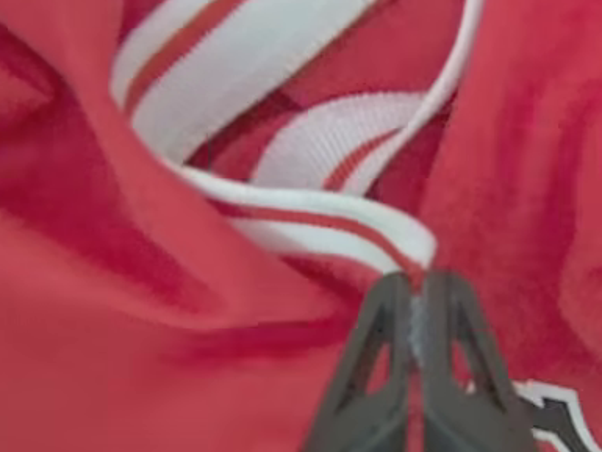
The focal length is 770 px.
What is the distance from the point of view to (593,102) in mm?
127

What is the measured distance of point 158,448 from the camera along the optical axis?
13.8cm

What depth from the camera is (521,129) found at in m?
0.131

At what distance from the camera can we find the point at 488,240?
130mm

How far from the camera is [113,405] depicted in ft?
0.450

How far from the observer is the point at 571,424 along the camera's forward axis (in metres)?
0.129

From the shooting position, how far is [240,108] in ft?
0.454

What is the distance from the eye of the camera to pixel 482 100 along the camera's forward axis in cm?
12.4
